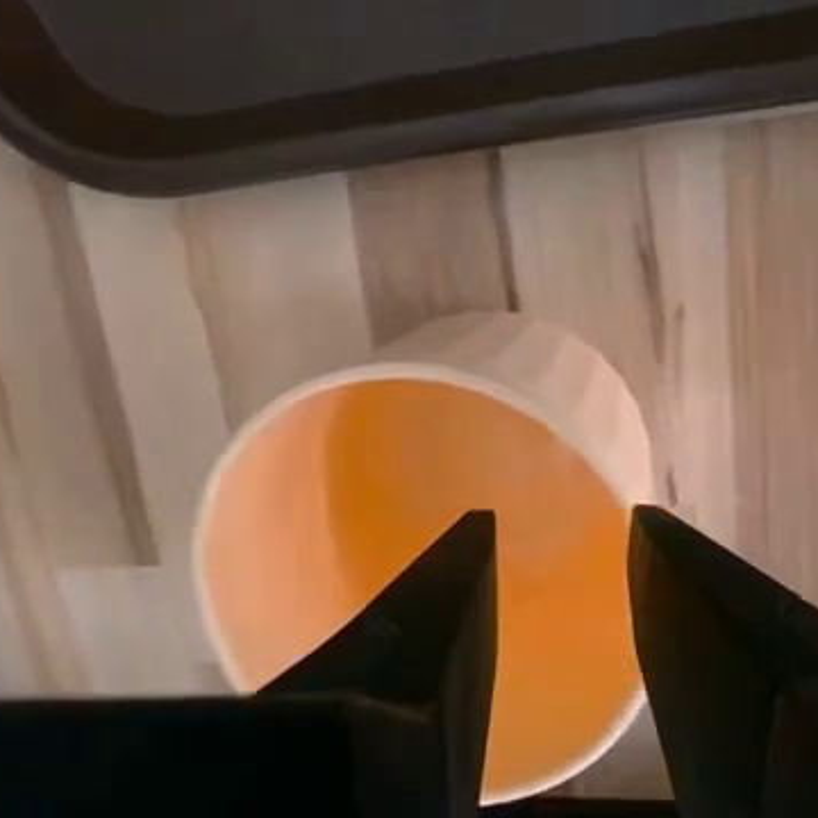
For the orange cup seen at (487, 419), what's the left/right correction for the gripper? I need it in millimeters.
It's 11 millimeters to the left.
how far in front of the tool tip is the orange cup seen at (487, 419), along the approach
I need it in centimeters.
About 9.6 centimeters, forward only.
